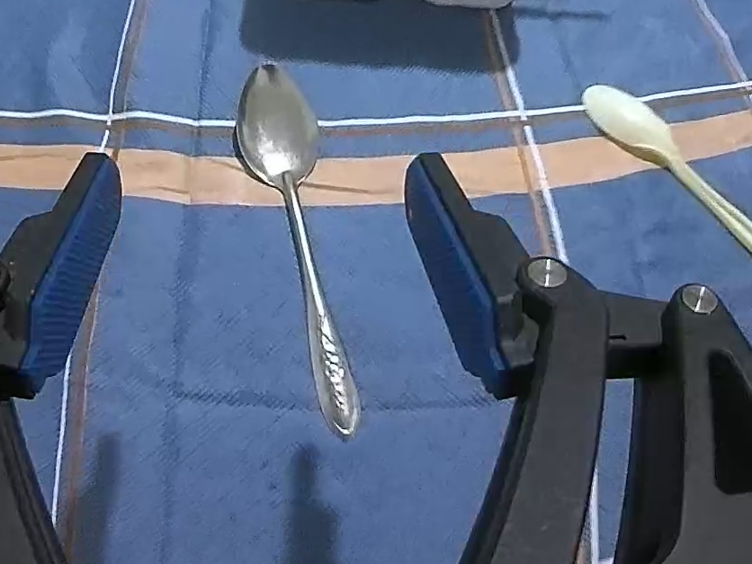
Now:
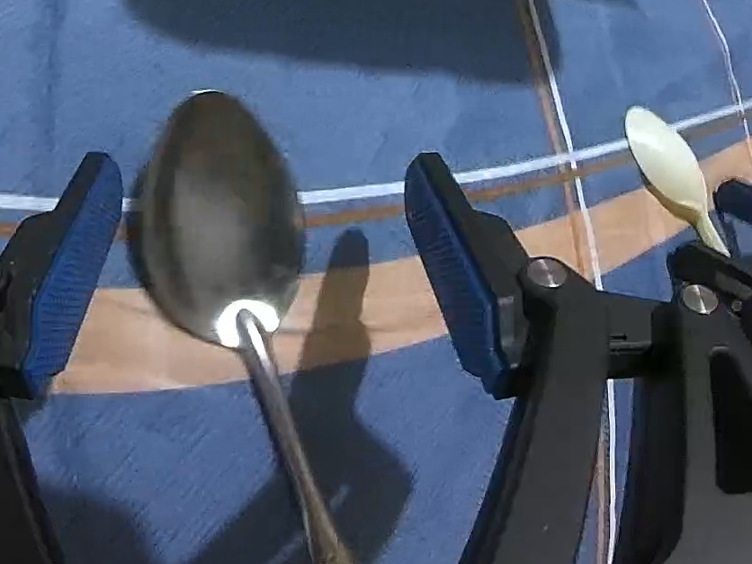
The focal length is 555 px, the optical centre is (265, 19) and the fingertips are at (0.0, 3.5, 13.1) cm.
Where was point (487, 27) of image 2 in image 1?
[456, 42]
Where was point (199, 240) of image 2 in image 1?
[263, 131]
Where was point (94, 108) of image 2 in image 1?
[224, 86]
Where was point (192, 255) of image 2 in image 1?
[262, 142]
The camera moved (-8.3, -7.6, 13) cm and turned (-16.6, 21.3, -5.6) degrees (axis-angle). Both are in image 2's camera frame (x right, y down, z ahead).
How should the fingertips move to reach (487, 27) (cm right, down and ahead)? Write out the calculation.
Same point in image 1: (456, 42)
Lens distortion: small
Without the rotation = (456, 42) rotated by (16.6, -21.3, 5.6) degrees = (249, -112)
Shift in x = 249 - 487 = -238 px
Pixels from centre = 249 - 265 = -16 px
Depth = (focal length × move right - pixels from centre × move ahead) / shift = (555 × (-8.3) - (-16) × 13) / (-238) = (-4606.5 - (-208)) / (-238) = -4398.5 / (-238) = 18.5 cm
Right of the camera ≈ 7.8 cm
Down from the camera ≈ 0.3 cm
From the fingertips = (right, down, depth) - fingertips = (7.8, 0.3, 18.5) - (0.0, 3.5, 13.1) = (7.8, -3.2, 5.4) cm
Would the fingertips close on that exact spot? no
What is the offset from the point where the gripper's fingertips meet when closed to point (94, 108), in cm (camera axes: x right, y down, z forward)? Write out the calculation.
Same point in image 1: (224, 86)
Lens distortion: small
Without the rotation = (224, 86) rotated by (16.6, -21.3, 5.6) degrees = (-2, -95)
Shift in y = -95 - 108 = -203 px
Pixels from centre = -95 - 19 = -114 px
Depth = (focal length × move down - pixels from centre × move ahead) / shift = (555 × (-7.6) - (-114) × 13) / (-203) = (-4218 - (-1482)) / (-203) = -2736 / (-203) = 13.5 cm
Right of the camera ≈ -4.3 cm
Down from the camera ≈ 2.3 cm
From the fingertips = (right, down, depth) - fingertips = (-4.3, 2.3, 13.5) - (0.0, 3.5, 13.1) = (-4.3, -1.2, 0.4) cm
Would the fingertips close on that exact spot? maybe
